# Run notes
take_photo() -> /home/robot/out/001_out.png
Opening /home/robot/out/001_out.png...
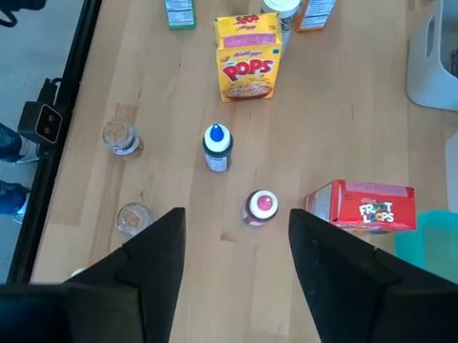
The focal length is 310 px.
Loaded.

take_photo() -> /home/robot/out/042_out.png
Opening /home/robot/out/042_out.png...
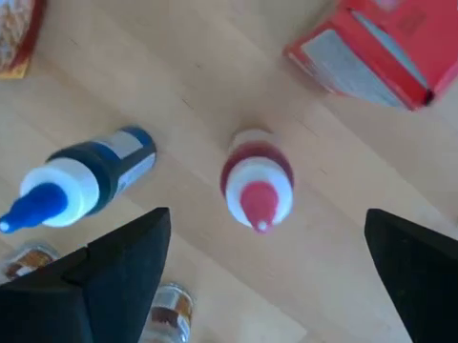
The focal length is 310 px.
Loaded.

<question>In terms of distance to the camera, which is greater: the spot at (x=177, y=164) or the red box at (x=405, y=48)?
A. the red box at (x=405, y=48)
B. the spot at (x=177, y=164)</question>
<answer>B. the spot at (x=177, y=164)</answer>
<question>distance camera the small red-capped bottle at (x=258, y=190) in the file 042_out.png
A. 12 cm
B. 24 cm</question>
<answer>A. 12 cm</answer>
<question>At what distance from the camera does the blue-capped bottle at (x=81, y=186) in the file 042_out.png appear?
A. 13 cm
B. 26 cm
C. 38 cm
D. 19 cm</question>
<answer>A. 13 cm</answer>
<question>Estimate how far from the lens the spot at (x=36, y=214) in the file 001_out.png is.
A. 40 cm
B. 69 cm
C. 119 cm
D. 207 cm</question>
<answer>A. 40 cm</answer>
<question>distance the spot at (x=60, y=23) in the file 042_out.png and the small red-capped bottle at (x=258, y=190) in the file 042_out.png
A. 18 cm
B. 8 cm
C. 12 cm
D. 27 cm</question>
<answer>A. 18 cm</answer>
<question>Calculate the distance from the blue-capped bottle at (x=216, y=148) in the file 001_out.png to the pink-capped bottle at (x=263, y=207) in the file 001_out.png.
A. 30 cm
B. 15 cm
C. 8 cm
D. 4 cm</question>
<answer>C. 8 cm</answer>
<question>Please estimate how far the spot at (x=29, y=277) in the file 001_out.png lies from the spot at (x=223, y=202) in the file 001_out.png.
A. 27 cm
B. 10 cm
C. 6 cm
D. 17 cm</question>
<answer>A. 27 cm</answer>
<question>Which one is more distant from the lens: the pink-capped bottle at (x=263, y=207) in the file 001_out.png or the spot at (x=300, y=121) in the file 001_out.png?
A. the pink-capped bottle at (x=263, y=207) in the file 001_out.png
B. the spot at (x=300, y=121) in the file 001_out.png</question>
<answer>B. the spot at (x=300, y=121) in the file 001_out.png</answer>
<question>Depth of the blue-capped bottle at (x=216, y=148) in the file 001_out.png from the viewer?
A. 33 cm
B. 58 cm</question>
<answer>A. 33 cm</answer>
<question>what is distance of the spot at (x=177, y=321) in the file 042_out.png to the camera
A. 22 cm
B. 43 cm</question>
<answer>A. 22 cm</answer>
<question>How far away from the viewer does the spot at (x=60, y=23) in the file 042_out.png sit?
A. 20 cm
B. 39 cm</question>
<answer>A. 20 cm</answer>
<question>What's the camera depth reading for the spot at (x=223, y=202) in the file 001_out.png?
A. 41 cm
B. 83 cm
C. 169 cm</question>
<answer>A. 41 cm</answer>
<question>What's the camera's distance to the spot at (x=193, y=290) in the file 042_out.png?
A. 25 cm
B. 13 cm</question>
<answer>A. 25 cm</answer>
